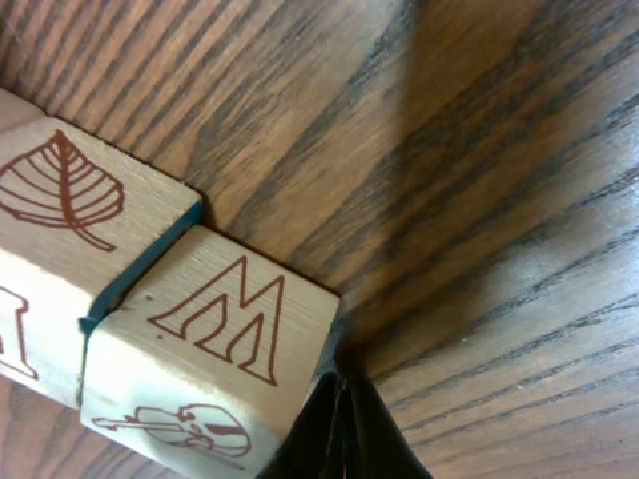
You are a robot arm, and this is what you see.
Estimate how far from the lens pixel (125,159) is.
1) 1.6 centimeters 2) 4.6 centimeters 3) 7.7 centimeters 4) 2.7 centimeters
3
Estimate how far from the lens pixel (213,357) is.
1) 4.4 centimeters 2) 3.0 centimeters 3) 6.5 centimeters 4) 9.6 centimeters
3
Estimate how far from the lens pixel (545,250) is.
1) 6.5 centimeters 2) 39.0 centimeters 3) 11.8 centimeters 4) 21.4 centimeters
1
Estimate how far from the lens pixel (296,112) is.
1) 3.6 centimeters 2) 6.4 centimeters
2
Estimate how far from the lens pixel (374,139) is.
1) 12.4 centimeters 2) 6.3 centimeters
2
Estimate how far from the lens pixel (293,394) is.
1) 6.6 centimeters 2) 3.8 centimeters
1
